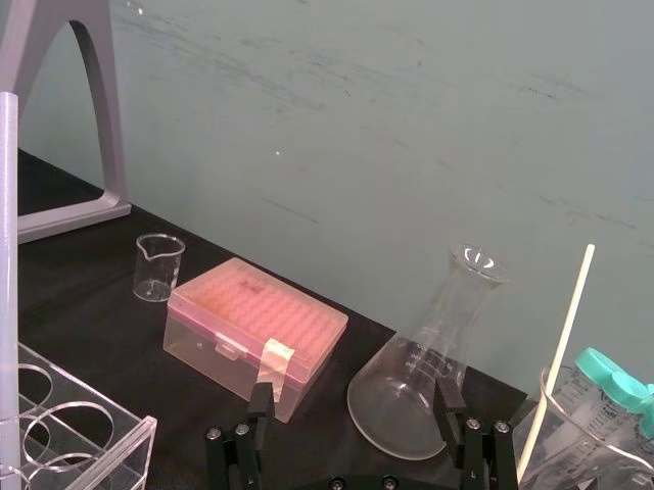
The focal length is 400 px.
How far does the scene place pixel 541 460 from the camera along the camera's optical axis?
253mm

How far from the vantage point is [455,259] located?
0.26m

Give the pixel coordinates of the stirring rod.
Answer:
[9,254]

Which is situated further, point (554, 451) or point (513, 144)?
point (513, 144)

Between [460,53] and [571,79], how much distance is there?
150mm

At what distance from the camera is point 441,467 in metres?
0.29

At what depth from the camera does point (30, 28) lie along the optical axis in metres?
0.29

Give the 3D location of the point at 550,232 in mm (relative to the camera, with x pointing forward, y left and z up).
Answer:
(594, -326, 29)

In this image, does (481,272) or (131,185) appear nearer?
(481,272)

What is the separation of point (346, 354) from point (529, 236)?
1.272ft

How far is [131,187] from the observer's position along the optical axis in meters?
0.82

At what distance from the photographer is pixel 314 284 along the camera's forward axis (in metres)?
0.76

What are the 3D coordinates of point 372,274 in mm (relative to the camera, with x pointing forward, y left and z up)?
(710, -73, -40)

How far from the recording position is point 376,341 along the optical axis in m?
0.41

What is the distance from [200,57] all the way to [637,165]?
68.6cm

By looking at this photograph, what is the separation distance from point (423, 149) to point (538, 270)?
256 millimetres

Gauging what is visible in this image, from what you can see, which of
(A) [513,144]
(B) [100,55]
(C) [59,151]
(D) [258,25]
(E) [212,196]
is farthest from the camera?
(C) [59,151]

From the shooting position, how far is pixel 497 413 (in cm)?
36.5
